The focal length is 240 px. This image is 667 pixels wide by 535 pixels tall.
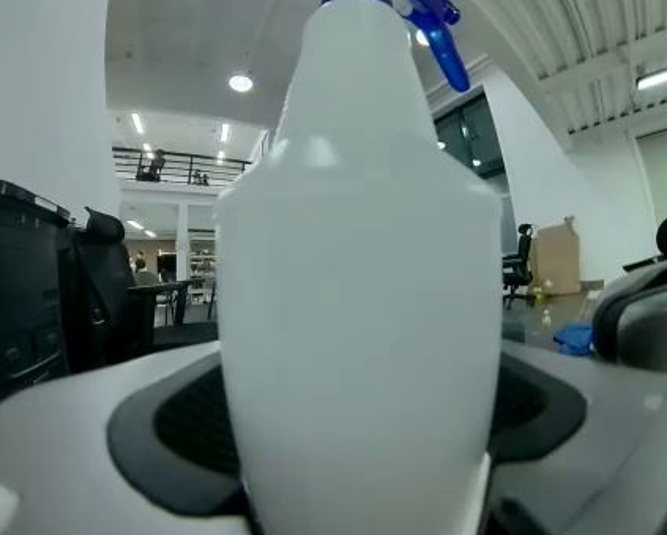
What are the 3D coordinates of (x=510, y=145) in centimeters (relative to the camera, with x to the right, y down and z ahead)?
(321.1, -214.3, 325.8)

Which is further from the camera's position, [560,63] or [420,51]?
[420,51]

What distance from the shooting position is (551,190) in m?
2.834

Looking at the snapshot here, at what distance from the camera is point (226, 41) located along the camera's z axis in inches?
132.23

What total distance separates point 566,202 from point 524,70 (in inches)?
106.78

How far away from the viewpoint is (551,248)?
2.956 meters

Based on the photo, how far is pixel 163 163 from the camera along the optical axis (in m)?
4.665

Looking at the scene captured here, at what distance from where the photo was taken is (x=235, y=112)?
5.189 meters

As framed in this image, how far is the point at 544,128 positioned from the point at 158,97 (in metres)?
8.383

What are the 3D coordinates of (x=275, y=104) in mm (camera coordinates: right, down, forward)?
(-1671, -4239, 5397)

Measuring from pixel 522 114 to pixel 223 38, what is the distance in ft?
19.772

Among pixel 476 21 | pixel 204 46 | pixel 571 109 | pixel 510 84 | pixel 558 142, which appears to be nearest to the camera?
pixel 476 21

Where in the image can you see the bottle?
(357, 300)

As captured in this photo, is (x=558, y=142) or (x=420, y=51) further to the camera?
(x=420, y=51)

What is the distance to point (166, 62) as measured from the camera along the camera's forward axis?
139.66 inches

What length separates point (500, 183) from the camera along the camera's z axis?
3.857 metres

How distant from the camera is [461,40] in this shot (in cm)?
312.1

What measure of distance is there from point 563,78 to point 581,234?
8.258 ft
